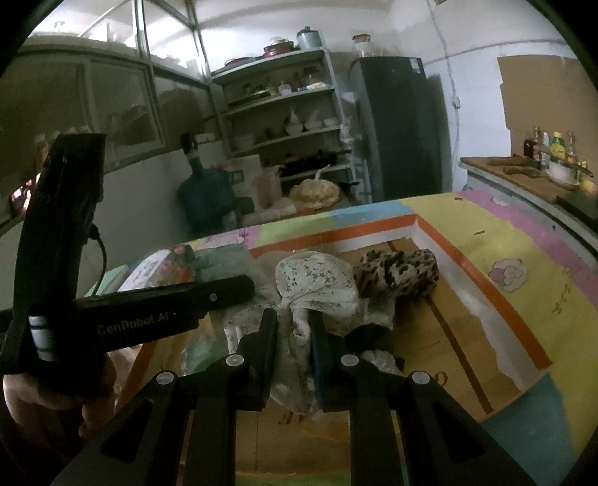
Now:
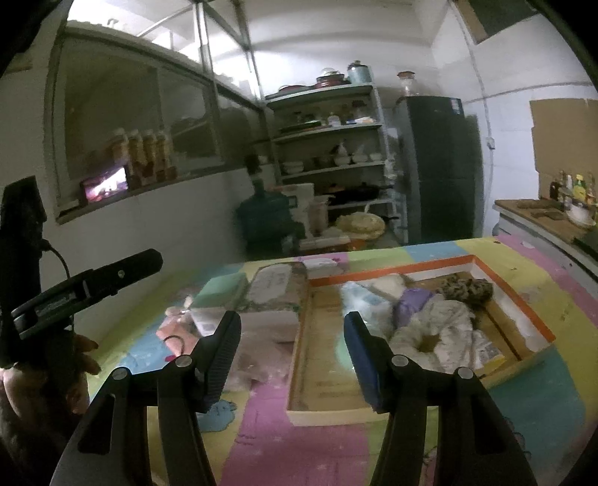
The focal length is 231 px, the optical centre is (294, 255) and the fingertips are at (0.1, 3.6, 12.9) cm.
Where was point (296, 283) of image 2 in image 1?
[161, 274]
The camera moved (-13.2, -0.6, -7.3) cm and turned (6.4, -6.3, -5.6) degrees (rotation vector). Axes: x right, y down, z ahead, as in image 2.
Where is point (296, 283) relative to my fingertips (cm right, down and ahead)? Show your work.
Match in image 1: (161, 274)
Lens distortion: too large to triangulate
Depth ≈ 32.1 cm
Right of the camera = (x - centre x) · depth / focal length = (296 - 294) · 32.1 / 231 = 0.3 cm
Down from the camera = (y - centre y) · depth / focal length = (283 - 255) · 32.1 / 231 = 3.9 cm
Offset = (right, down, depth) - fingertips = (0.3, 3.9, 32.1) - (0.1, 3.6, 12.9) = (0.2, 0.3, 19.2) cm
Between the fingers? no
